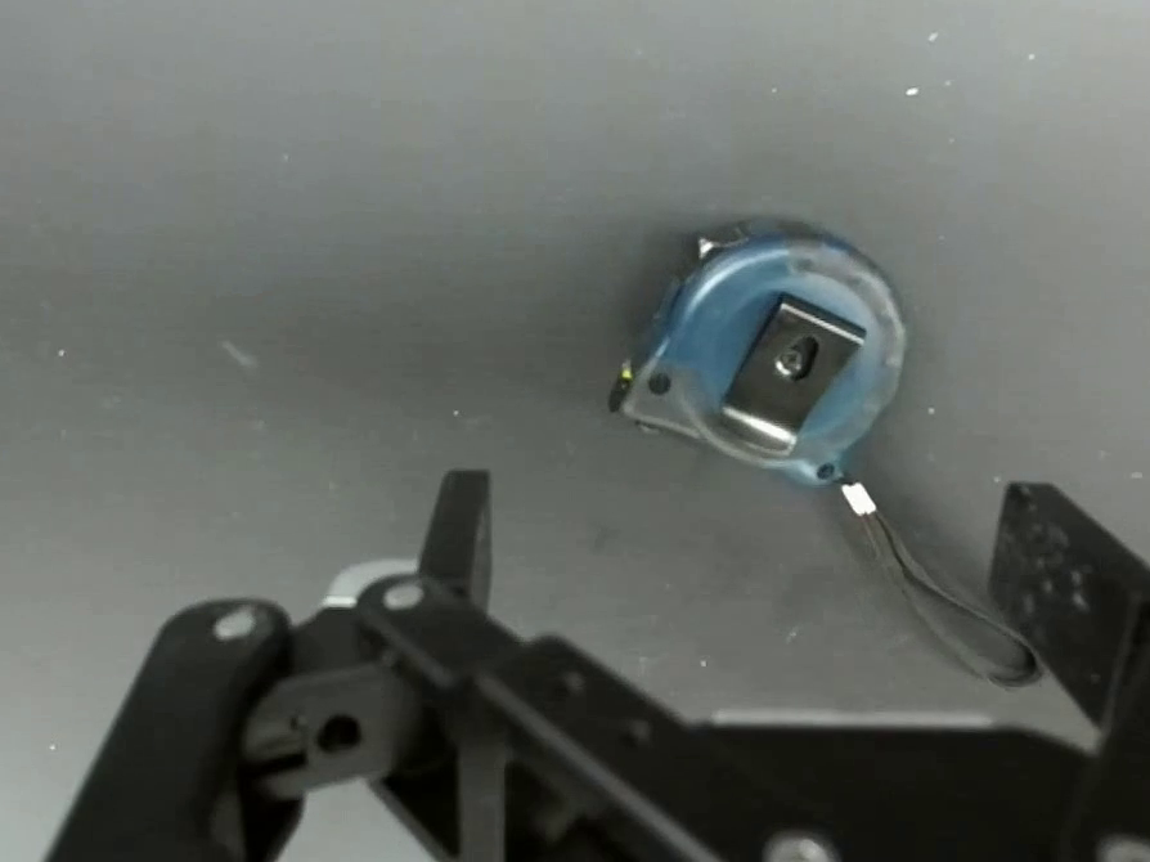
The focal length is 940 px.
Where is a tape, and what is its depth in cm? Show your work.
Position in the image: (727, 323)
Endpoints: (663, 302), (897, 388)
Size in the image = √((897 − 663)² + (388 − 302)²) = 249 px
Actual size ≈ 6.1 cm
Depth = focal length × actual size ÷ size in the image = 940 × 6.1 ÷ 249 = 23.0 cm
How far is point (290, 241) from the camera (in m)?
0.257
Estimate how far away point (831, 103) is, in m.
0.235
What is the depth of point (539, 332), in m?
0.261
